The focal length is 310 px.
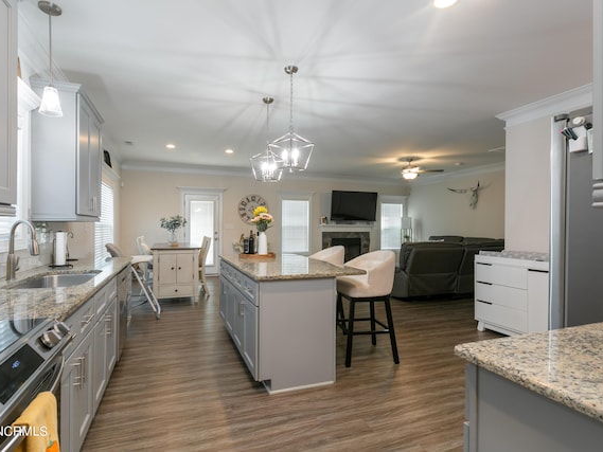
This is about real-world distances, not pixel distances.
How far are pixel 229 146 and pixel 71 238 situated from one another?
304cm

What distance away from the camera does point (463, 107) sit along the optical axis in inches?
152

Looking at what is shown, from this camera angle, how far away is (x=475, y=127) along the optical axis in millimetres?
4665

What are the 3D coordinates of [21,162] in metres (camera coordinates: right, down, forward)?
(-2.12, -0.48, 2.31)

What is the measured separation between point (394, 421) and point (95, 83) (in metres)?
3.96

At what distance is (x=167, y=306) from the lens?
190 inches

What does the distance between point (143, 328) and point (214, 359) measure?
1.36 meters

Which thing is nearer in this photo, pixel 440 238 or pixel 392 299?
pixel 392 299

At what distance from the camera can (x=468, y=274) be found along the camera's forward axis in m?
5.43

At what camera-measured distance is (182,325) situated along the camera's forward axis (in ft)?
12.8

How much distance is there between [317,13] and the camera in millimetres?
2118

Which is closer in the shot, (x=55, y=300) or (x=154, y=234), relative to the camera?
(x=55, y=300)

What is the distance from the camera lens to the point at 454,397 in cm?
235

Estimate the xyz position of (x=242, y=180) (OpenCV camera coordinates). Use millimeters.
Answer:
(-1498, -1143, 7841)

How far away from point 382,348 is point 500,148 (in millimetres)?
3951

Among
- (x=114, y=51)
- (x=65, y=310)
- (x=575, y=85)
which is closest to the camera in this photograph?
(x=65, y=310)

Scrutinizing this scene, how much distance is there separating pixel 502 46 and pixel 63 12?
323cm

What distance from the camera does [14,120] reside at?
1.39 metres

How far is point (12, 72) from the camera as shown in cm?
137

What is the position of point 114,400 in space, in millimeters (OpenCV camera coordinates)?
(-1329, 1243, 2193)

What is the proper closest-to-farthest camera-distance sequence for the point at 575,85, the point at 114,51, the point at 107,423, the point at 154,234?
the point at 107,423, the point at 114,51, the point at 575,85, the point at 154,234

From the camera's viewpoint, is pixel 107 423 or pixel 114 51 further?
pixel 114 51

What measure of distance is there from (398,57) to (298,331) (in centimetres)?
240
